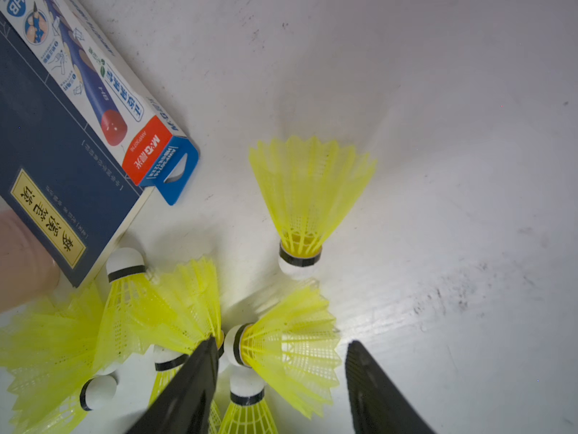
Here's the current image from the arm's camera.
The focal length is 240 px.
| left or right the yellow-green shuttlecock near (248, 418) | left |
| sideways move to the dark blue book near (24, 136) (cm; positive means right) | -21.5 |
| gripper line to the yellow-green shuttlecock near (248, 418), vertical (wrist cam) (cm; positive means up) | -11.3 |
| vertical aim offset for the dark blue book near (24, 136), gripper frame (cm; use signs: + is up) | 5.2 |
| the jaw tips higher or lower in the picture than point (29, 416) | higher |
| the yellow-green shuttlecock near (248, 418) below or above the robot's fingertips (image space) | below |
